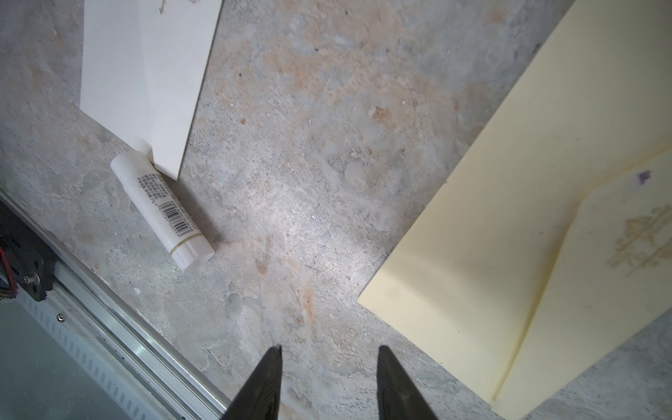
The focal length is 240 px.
Say the depth of the spot at 224,180. (Unit: metres) Round it. Tell me briefly.
About 0.17 metres from the camera.
I'm trying to figure out how much farther back the spot at 328,283 is than the spot at 511,225. Any idea, in metres? Round it. Answer in a sentence.
My estimate is 0.04 metres.
Say the depth of the spot at 540,67. (Unit: metres) Round it. Tell me briefly.
Estimated at 0.10 metres.
Distance of the spot at 511,225 relative to the spot at 82,54, in metres? Round it. Answer in a sentence.
My estimate is 0.32 metres.
